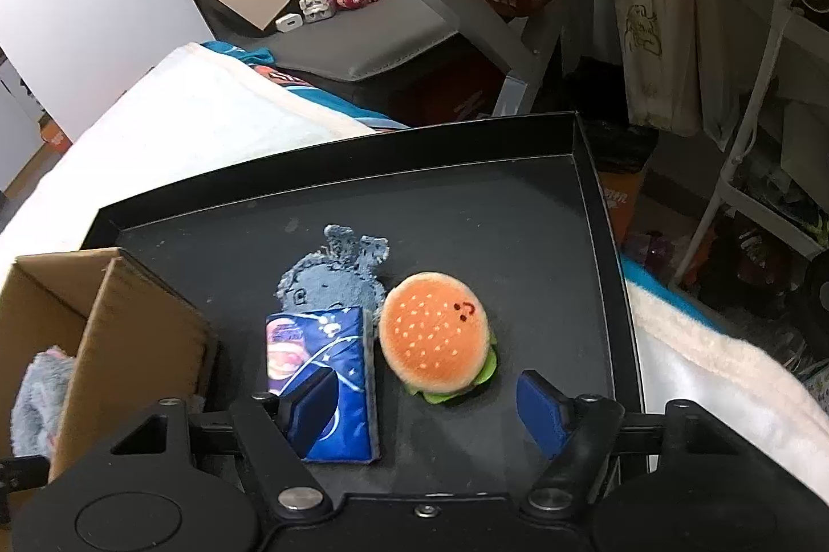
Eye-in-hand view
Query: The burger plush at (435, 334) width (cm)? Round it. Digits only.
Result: 5
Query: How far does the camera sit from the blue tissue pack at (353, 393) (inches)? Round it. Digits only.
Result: 7
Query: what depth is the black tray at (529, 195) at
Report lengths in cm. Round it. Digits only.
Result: 24
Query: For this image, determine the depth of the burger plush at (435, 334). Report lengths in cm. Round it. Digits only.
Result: 18
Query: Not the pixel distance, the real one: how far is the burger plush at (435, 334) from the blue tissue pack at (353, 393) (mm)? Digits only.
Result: 45
